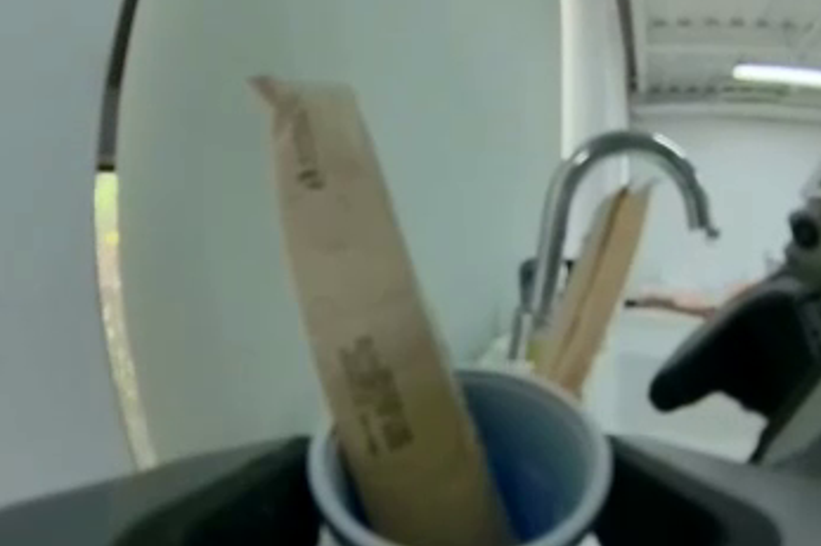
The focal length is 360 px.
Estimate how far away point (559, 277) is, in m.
0.274
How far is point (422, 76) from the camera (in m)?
0.529
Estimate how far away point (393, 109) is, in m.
0.470
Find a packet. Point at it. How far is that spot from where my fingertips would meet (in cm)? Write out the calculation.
Where the fingertips would meet: at (477, 423), depth ≈ 11.0 cm
Packet: at (367, 334), depth ≈ 9.3 cm
Ahead = object depth − fingertip depth = 9.3 − 11.0 = -1.7 cm
Right of the fingertips ≈ -3.1 cm
Down from the fingertips ≈ -3.3 cm
Total distance = √(ahead² + right² + down²) = √((-1.7)² + (-3.1)² + (-3.3)²) = 4.8 cm
